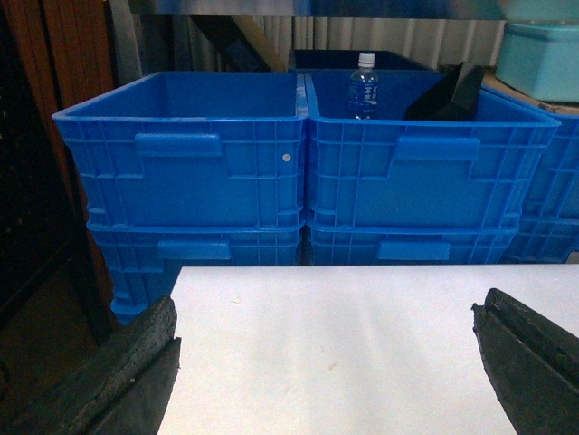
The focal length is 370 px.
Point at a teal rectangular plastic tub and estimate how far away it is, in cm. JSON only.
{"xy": [174, 149], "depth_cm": 43.7}
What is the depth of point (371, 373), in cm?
37.3
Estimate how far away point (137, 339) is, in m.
0.081
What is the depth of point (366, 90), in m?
0.726
